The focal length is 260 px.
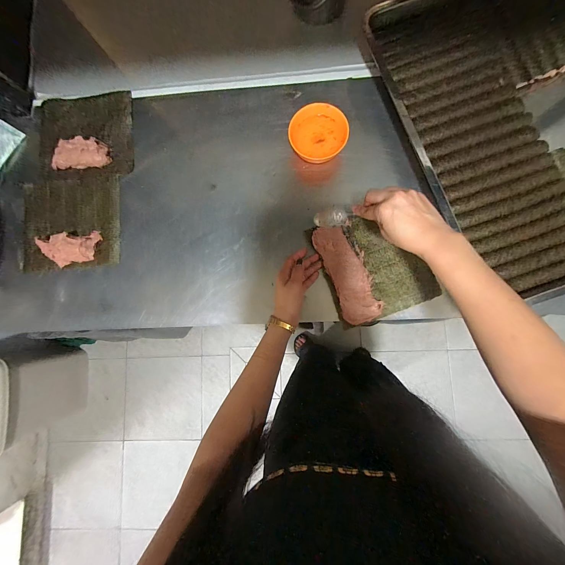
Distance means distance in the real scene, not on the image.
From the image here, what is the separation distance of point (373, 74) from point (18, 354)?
151.2 centimetres

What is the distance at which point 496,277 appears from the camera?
0.27 meters

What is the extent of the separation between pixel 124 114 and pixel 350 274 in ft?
1.85

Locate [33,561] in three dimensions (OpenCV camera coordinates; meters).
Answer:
(-1.141, 1.278, 1.172)

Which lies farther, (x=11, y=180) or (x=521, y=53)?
(x=11, y=180)

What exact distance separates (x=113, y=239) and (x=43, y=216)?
149mm

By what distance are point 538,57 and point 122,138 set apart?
2.646ft

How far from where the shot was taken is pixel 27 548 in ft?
3.81

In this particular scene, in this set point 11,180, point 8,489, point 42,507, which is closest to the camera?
point 11,180

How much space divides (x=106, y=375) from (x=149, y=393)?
0.27 m

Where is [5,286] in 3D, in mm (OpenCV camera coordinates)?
(-584, 9, 540)

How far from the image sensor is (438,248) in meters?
0.30

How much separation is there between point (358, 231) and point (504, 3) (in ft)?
1.65

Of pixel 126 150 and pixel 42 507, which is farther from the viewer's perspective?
pixel 42 507

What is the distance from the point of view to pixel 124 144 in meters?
0.52

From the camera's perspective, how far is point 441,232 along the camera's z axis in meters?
0.31

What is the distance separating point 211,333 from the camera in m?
1.31

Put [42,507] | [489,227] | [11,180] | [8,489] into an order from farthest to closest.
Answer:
1. [42,507]
2. [8,489]
3. [11,180]
4. [489,227]

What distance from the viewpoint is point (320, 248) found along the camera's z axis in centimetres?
47.1

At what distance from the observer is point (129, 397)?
126.8 cm

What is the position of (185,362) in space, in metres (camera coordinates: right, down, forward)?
(-0.487, 0.404, 1.291)

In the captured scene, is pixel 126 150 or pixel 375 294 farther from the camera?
pixel 126 150

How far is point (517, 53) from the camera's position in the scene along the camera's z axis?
0.47 m
